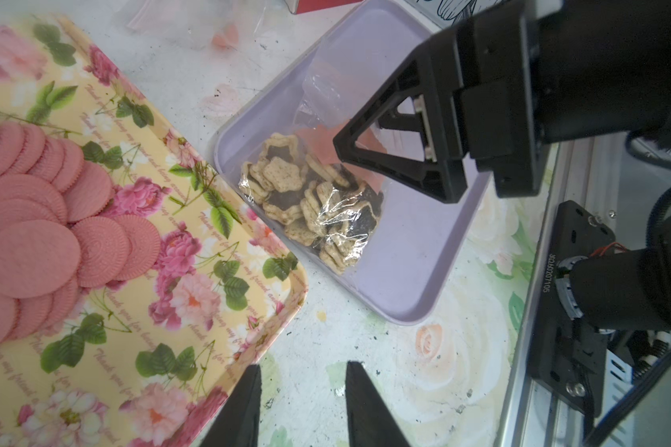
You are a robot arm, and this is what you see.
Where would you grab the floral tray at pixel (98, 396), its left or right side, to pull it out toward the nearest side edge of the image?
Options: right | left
left
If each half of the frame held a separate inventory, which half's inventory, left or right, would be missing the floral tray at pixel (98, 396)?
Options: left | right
right
